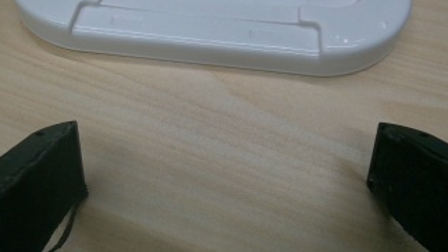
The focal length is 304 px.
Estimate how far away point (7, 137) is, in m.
0.106
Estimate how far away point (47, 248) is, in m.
0.089
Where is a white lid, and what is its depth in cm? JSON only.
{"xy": [210, 16], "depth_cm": 11.7}
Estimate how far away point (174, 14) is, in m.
0.118
